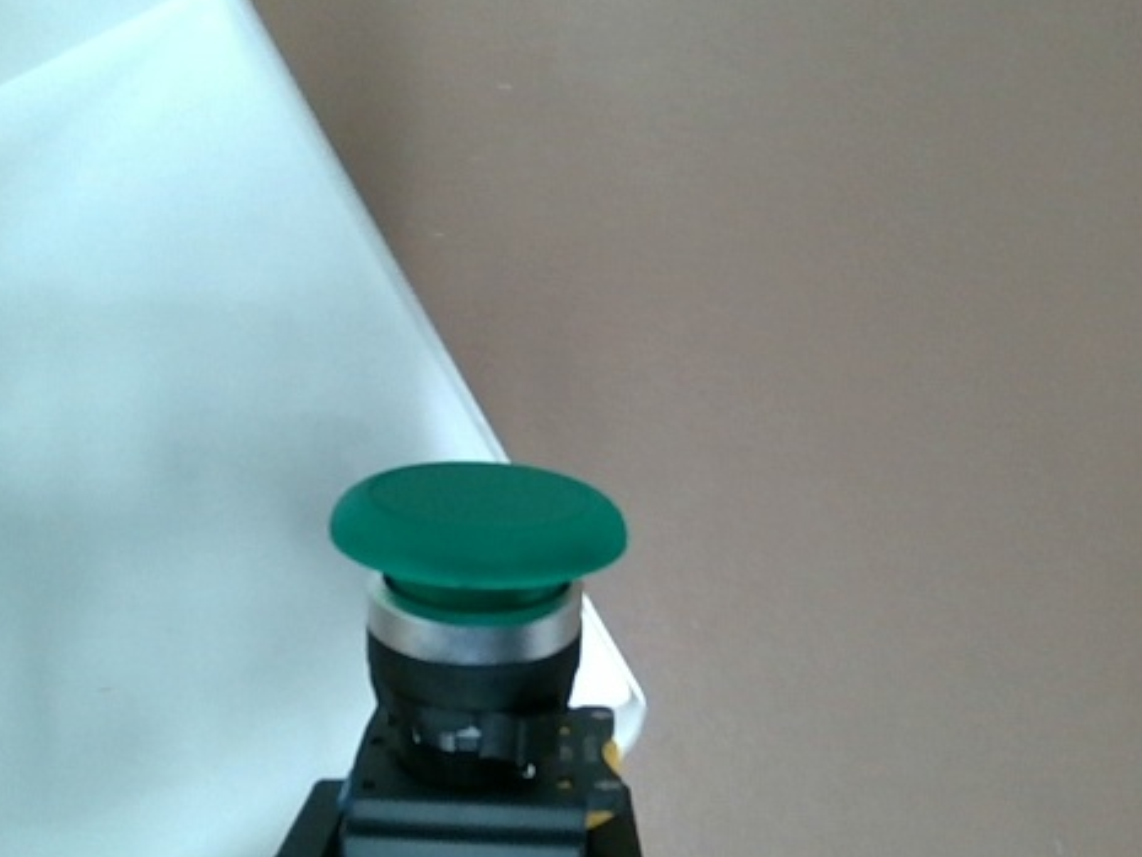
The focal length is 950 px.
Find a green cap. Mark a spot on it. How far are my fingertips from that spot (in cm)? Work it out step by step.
Where the fingertips would meet: at (476, 840), depth ~ 16.4 cm
Green cap: at (480, 541), depth ~ 12.0 cm
Forward = object depth - fingertip depth = 12.0 - 16.4 = -4.4 cm
Right of the fingertips ~ 0.3 cm
Down from the fingertips ~ -5.4 cm
Distance = sqrt(forward**2 + right**2 + down**2) = sqrt((-4.4)**2 + 0.3**2 + (-5.4)**2) = 7.0 cm
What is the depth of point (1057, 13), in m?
0.373
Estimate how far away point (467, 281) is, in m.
0.354
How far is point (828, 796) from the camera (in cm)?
35.8
